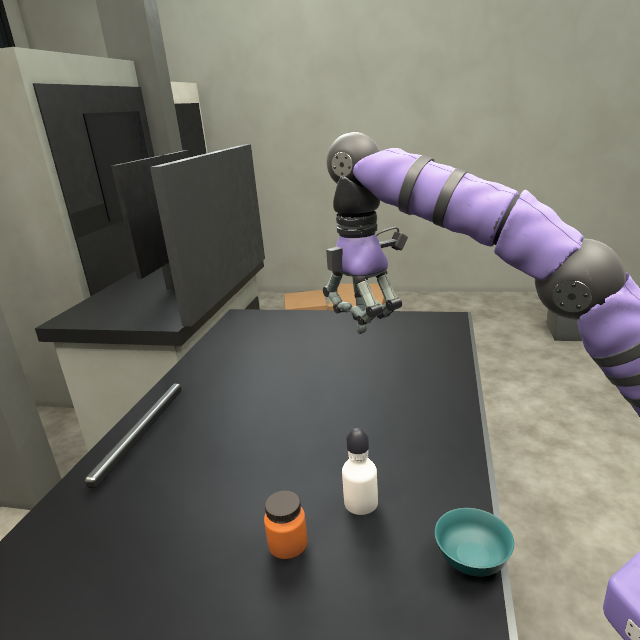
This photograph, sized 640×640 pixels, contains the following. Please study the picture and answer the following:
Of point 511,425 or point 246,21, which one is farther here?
point 246,21

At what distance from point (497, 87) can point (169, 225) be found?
10.023 feet

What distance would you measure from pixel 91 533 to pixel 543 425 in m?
2.256

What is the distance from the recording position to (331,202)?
4352 mm

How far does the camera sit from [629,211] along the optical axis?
12.726 feet

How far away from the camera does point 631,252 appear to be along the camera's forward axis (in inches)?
157.21

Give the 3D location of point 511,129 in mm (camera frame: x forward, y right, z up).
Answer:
(3829, 1467, 1460)

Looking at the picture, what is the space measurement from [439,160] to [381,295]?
128.2 cm

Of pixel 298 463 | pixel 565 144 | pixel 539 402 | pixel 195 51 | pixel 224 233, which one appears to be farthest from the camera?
pixel 195 51

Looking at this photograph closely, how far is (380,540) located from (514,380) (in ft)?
7.630

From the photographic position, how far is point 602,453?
92.27 inches

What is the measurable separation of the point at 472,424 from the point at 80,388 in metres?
1.665

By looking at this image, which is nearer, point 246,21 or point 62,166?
point 62,166

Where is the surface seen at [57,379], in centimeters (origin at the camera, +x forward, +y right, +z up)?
(302.7, -159.1, -36.1)

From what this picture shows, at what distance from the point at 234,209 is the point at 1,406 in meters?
1.285

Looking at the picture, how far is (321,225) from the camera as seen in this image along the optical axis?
4.454m

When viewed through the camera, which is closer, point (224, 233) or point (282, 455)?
point (282, 455)

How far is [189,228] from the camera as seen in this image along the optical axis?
1.884 m

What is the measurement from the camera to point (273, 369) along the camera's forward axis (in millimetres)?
1564

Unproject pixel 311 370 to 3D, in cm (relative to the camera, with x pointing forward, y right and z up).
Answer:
(153.9, -2.6, -15.6)

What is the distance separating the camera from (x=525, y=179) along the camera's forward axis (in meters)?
3.947

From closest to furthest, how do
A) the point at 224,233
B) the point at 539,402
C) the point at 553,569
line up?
the point at 553,569
the point at 224,233
the point at 539,402

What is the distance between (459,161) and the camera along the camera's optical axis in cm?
399.8
